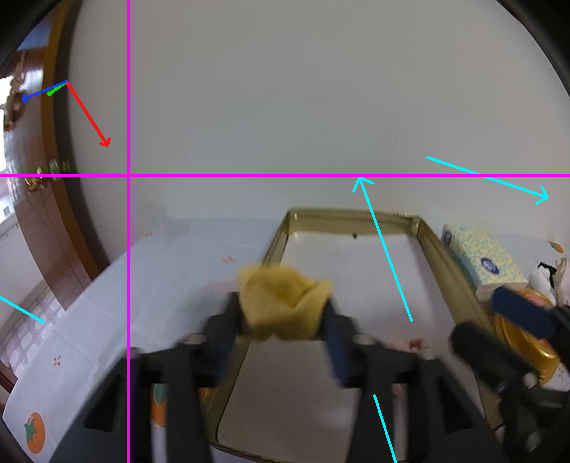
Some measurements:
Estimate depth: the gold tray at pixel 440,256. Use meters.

The depth is 0.198 meters.

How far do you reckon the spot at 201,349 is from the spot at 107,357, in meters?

Best guess: 0.185 meters.

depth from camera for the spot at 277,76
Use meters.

Estimated at 0.261 meters.

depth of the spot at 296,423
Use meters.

Around 0.109 meters.

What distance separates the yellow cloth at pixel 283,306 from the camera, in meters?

Close to 0.108 meters.

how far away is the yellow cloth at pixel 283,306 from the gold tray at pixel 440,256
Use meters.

About 0.205 meters, straight-line.

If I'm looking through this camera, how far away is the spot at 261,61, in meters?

Somewhere near 0.251 meters.

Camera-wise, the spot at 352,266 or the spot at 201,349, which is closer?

I'd say the spot at 201,349.

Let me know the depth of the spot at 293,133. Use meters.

0.310 meters or so.

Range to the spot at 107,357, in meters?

Roughly 0.153 meters from the viewpoint.

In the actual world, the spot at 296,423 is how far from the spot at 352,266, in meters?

The distance is about 0.184 meters.

